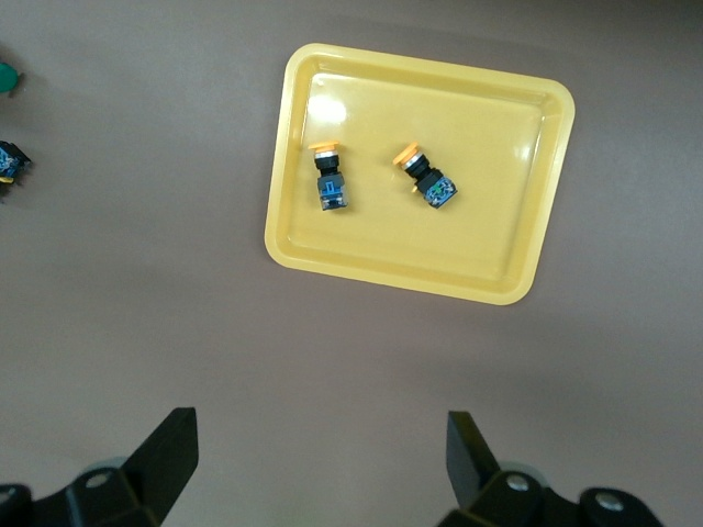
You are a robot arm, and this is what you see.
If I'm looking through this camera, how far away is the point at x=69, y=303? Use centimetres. approximately 59.7 cm
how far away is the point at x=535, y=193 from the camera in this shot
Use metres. approximately 0.508 m
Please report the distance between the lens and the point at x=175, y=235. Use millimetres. approximately 567 mm
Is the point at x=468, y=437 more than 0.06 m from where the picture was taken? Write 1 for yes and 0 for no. 1
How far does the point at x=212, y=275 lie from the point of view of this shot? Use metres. approximately 0.572 m
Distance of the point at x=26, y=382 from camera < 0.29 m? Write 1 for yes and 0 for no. 0
